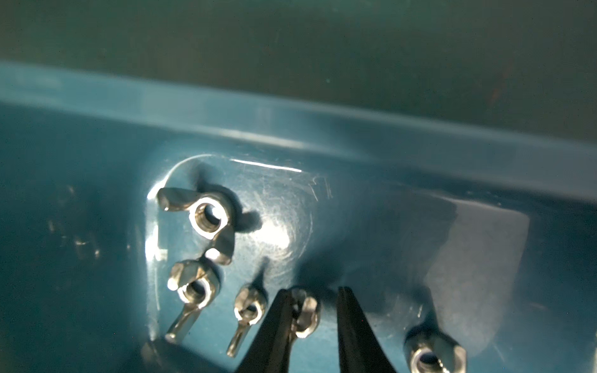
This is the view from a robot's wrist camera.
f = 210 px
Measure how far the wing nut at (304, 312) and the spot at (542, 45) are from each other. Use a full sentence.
The real-world distance between the wing nut at (304, 312) and the spot at (542, 45) is approximately 13.5 centimetres.
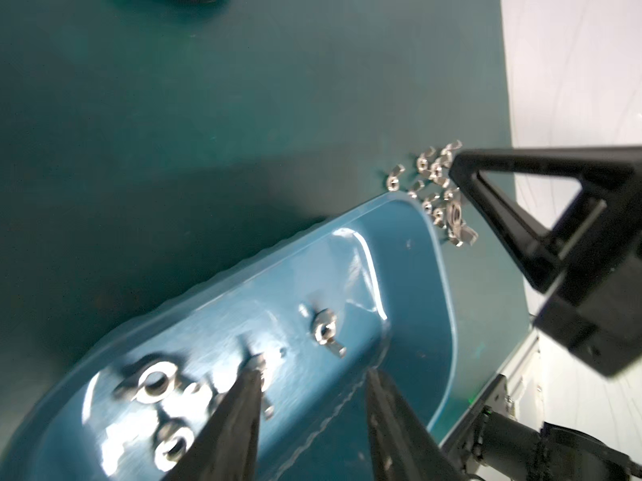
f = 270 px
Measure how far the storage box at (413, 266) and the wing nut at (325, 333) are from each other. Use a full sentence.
The real-world distance between the storage box at (413, 266) and the wing nut at (325, 333) is approximately 8.9 centimetres.
